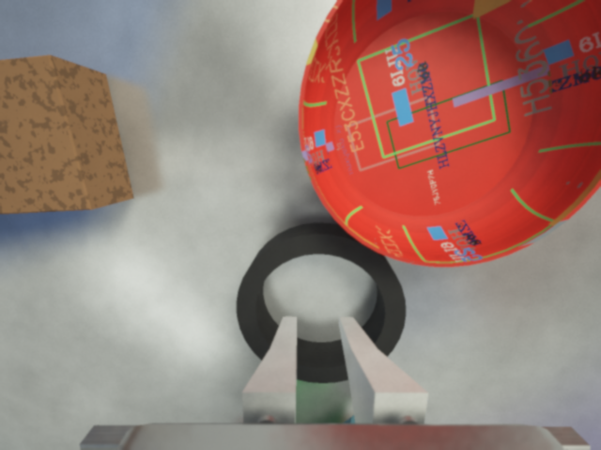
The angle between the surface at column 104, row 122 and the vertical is 0 deg.
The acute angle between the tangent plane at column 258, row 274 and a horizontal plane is 0 deg.
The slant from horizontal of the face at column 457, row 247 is 75 deg.
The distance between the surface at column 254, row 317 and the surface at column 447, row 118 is 154 millimeters.
